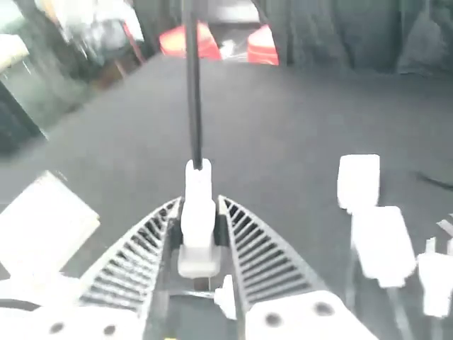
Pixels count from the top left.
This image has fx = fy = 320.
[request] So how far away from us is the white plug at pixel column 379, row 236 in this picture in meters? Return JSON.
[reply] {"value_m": 0.236}
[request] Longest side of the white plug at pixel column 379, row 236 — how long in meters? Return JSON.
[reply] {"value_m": 0.056}
